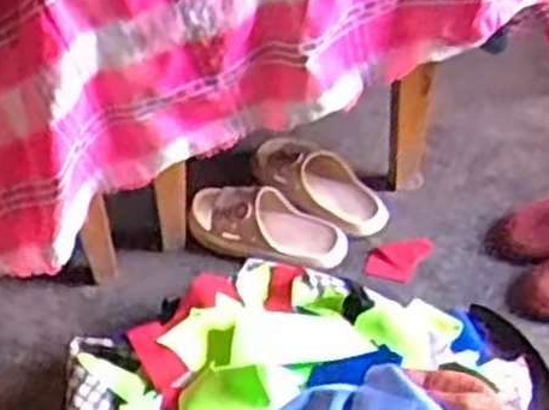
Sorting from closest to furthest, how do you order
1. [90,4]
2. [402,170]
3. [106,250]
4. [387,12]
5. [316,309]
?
1. [90,4]
2. [387,12]
3. [316,309]
4. [106,250]
5. [402,170]

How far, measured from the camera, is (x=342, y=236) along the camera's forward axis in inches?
50.80

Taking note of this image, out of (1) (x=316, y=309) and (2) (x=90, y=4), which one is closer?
(2) (x=90, y=4)

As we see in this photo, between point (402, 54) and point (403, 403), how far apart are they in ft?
1.707

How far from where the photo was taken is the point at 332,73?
996mm

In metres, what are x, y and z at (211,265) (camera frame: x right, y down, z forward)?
(-0.086, 0.081, 1.284)

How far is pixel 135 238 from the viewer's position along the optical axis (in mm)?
1288

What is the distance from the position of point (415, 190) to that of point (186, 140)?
19.37 inches

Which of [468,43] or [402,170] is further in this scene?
[402,170]

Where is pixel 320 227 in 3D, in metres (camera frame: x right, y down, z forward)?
(0.062, 0.031, 1.297)

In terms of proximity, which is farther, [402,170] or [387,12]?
[402,170]

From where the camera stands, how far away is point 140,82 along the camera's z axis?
0.946 m

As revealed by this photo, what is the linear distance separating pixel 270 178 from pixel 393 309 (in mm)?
306

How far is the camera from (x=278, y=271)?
1.185 m

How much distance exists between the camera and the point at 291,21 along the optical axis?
36.72 inches

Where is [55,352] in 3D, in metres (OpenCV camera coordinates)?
(-0.273, 0.185, 1.177)

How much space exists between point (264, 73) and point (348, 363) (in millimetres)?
347

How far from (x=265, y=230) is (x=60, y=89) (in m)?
0.439

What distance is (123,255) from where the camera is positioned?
1.266 metres

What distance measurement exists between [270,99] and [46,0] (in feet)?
0.839

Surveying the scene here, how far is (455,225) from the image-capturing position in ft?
4.384

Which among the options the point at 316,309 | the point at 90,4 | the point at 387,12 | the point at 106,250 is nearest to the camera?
the point at 90,4

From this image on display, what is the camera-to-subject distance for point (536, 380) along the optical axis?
3.692 feet
